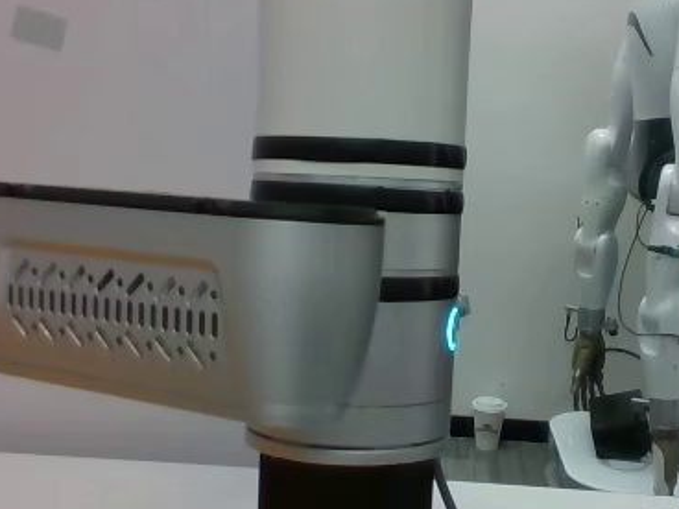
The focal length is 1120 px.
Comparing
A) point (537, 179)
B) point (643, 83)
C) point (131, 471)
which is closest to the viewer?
point (131, 471)

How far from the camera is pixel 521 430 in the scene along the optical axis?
9.027 ft

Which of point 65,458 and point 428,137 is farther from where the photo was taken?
point 65,458

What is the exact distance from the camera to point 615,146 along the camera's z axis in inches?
83.87

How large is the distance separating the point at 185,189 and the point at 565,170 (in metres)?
1.987

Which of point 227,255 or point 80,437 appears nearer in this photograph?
point 227,255

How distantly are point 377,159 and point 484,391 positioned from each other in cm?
253.0

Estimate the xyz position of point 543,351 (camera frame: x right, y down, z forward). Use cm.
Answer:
(49.7, 23.7, 270.9)

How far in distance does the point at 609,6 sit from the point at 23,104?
79.69 inches

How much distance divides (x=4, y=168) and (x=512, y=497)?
1.214ft

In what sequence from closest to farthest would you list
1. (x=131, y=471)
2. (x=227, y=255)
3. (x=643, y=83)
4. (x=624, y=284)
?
(x=227, y=255) → (x=131, y=471) → (x=643, y=83) → (x=624, y=284)

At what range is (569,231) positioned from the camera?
8.636 feet

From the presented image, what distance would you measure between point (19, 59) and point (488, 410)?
2.183 m

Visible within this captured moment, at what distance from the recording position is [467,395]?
2749 millimetres

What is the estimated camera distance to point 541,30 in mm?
2538

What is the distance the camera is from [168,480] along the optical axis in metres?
0.678

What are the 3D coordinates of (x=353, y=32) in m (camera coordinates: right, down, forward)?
(0.003, -0.053, 0.274)

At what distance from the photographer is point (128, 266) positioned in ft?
0.873

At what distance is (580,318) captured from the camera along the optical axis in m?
2.307

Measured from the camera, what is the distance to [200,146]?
0.713 m

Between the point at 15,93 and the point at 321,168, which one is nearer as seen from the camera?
the point at 321,168

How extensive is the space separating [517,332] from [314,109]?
2481mm

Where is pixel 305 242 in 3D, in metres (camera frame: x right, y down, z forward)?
(-0.008, -0.003, 0.249)
